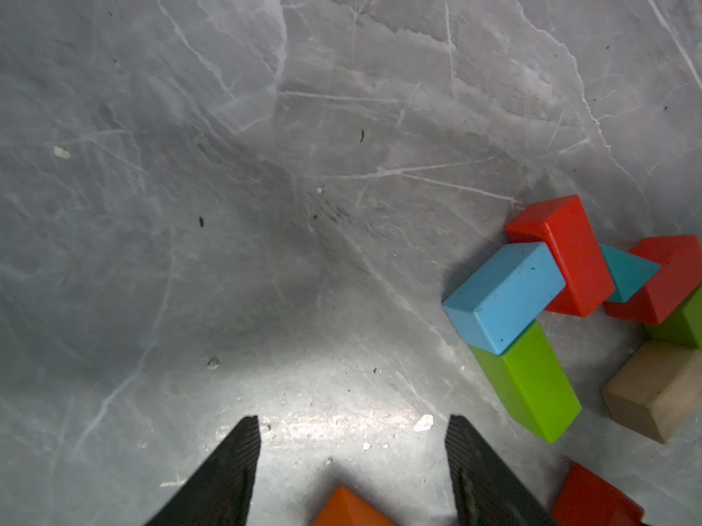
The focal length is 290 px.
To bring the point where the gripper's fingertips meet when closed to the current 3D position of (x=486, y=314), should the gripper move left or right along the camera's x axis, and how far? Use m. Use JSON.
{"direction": "right", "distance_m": 0.064}

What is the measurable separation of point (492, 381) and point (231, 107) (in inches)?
7.84

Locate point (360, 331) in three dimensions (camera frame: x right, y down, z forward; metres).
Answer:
(0.005, 0.035, 0.159)

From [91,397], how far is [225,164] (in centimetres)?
11.1

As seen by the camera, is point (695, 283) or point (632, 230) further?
point (632, 230)

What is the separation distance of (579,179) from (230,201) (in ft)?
0.729

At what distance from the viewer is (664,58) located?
0.214 m

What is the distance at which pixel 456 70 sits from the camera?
171 mm

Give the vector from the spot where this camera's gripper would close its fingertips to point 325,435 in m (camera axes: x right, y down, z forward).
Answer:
(-0.017, 0.034, 0.060)

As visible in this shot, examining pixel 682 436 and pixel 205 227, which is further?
pixel 682 436

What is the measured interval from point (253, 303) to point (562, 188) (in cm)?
20.6

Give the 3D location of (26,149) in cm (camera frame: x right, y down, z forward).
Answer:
(-13.0, -4.3, 12.4)

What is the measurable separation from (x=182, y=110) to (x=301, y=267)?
0.085 metres

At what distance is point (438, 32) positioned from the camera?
167mm

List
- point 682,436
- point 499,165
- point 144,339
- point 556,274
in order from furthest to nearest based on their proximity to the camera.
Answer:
point 682,436
point 499,165
point 556,274
point 144,339

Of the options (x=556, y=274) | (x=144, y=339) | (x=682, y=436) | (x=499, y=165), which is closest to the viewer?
(x=144, y=339)

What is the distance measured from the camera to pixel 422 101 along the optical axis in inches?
6.51

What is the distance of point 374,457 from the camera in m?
0.162

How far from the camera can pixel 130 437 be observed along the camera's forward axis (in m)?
0.135

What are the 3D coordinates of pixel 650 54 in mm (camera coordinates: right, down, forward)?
(224, -146, 210)

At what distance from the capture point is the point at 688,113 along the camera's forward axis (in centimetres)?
22.2

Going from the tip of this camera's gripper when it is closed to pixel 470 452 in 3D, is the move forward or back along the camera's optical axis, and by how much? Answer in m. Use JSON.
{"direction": "back", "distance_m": 0.019}

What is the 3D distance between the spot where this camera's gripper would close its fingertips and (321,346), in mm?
63

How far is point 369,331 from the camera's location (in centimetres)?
16.0

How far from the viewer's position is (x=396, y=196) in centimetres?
16.3

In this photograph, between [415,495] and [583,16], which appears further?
[583,16]

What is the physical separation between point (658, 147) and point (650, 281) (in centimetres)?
11.3
